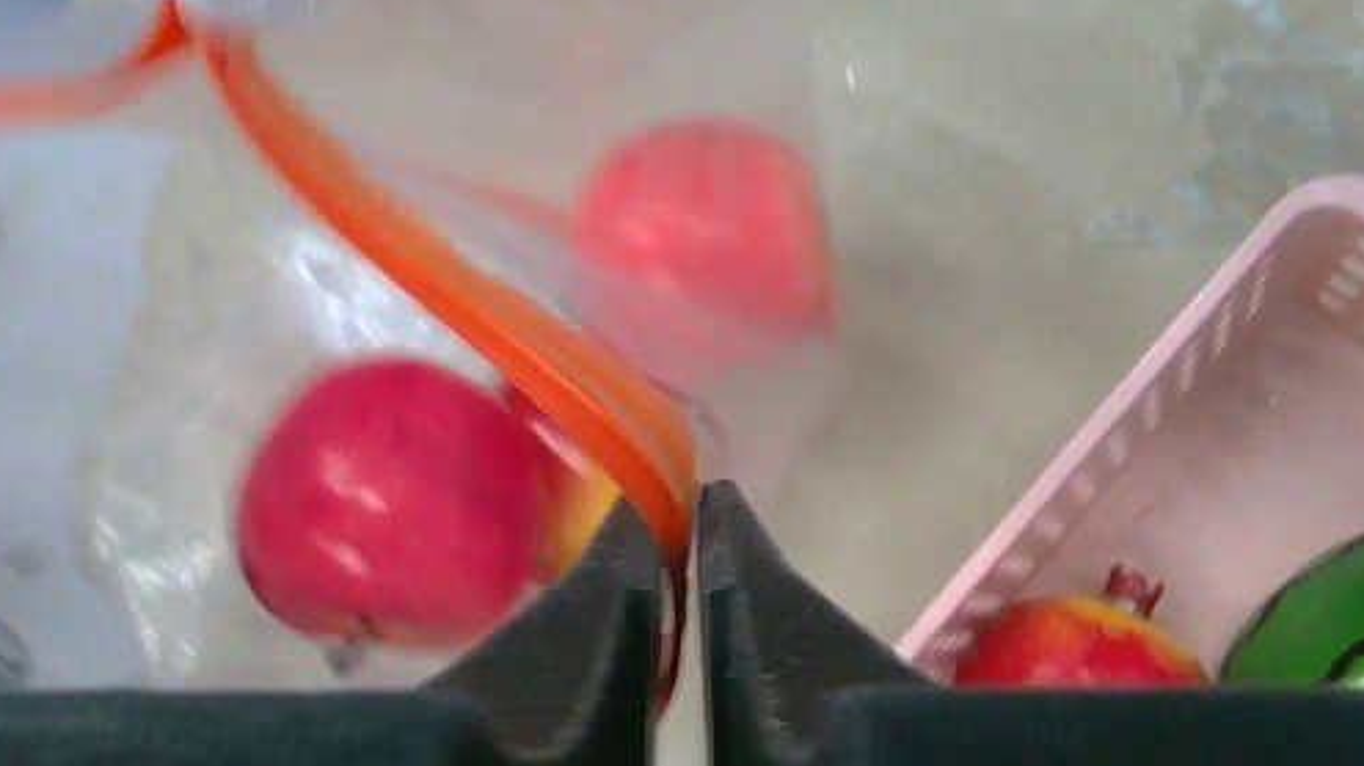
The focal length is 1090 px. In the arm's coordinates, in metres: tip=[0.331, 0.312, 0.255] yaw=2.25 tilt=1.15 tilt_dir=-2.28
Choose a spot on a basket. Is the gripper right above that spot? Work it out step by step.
Basket: pixel (1351, 384)
Spot straight below the gripper: (948, 574)
Offset right in the picture ≈ 0.126 m
Offset up in the picture ≈ 0.055 m
Picture right, in the arm's axes = (cos(yaw), sin(yaw)) = (cos(2.25), sin(2.25)) = (-0.628, 0.778)
Picture up, in the arm's axes = (-sin(yaw), cos(yaw)) = (-0.778, -0.628)
Move = offset right * picture right + offset up * picture up = 0.126 * (-0.628, 0.778) + 0.055 * (-0.778, -0.628) = (-0.122, 0.063) m
Goal = tip + move = (0.331, 0.312) + (-0.122, 0.063) = (0.209, 0.375) m
Length of the move = sqrt((-0.122)^2 + 0.063^2) = 0.137 m
Lined up (within 0.02 m)? 0.137 >= 0.02, so no
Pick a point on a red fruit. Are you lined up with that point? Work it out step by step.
Red fruit: pixel (704, 210)
Spot straight below the gripper: (948, 574)
Offset right in the picture ≈ -0.047 m
Offset up in the picture ≈ 0.098 m
Picture right, in the arm's axes = (cos(yaw), sin(yaw)) = (cos(2.25), sin(2.25)) = (-0.628, 0.778)
Picture up, in the arm's axes = (-sin(yaw), cos(yaw)) = (-0.778, -0.628)
Move = offset right * picture right + offset up * picture up = -0.047 * (-0.628, 0.778) + 0.098 * (-0.778, -0.628) = (-0.047, -0.098) m
Goal = tip + move = (0.331, 0.312) + (-0.047, -0.098) = (0.284, 0.214) m
Length of the move = sqrt((-0.047)^2 + (-0.098)^2) = 0.109 m
Lined up (within 0.02 m)? 0.109 >= 0.02, so no
